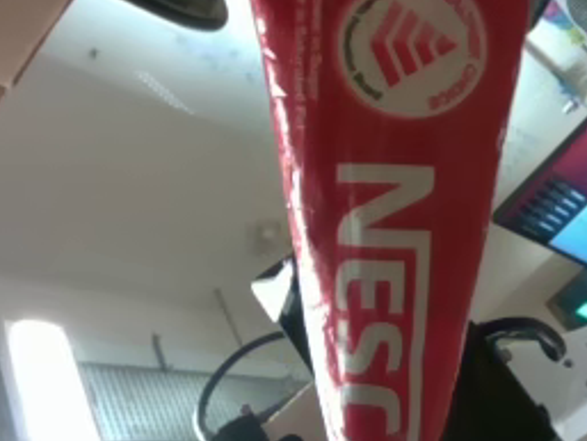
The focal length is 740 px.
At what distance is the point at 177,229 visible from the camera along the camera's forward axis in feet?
10.055

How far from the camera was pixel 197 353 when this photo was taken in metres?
3.137

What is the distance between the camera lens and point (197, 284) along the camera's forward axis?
10.786ft

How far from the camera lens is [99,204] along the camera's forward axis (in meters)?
2.834

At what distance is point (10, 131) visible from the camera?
2.518m

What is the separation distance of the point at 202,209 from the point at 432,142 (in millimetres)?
3020

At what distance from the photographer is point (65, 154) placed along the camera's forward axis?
2654 millimetres

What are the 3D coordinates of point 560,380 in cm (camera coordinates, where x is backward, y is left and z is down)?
(-42.8, -16.1, 9.6)

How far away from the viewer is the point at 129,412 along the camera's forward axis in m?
2.707

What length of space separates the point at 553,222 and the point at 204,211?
184.3cm

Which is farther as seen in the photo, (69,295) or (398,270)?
(69,295)

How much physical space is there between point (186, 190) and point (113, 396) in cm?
81.5

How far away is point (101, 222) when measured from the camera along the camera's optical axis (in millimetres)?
2886

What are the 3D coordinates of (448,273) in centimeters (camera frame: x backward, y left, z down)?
(-7.0, -1.5, 0.5)

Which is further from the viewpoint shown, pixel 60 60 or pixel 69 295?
pixel 69 295

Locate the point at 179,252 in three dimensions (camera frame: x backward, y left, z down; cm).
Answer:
(-313.6, 45.7, 13.3)

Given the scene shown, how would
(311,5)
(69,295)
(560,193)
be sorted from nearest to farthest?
1. (311,5)
2. (560,193)
3. (69,295)

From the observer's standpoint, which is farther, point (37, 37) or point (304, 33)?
point (37, 37)

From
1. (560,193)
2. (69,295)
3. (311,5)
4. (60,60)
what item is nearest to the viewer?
(311,5)

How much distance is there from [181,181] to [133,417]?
890 mm

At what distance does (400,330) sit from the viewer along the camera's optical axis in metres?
0.072

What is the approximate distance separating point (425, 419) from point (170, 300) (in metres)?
3.258
